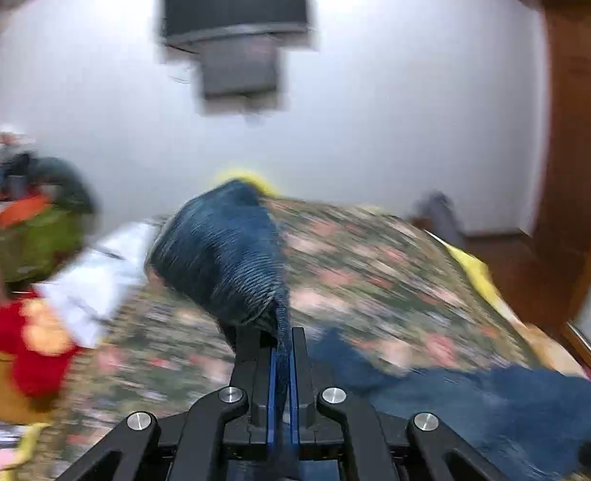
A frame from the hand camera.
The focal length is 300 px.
Q: If I'm looking through this camera, how far away is pixel <304, 192>, in meters?
A: 1.6m.
Q: Quick check: how far is pixel <505, 363> from pixel <304, 192>, in meters?
A: 1.4m.
Q: Quick one: depth of pixel <488, 52>, in meters?
A: 1.3m.
Q: Tell me the depth offset from pixel <181, 28> to pixel <514, 109>. Use meters.
A: 0.4m.
Q: Is pixel <505, 363> more remote from the camera than pixel <413, 115>?
A: No.
Q: What is the distance between the camera and pixel <530, 281>, in meters?
A: 1.4m.
Q: Between pixel <530, 281> and pixel <413, 115>, what's the distance, in meters?
A: 1.3m.
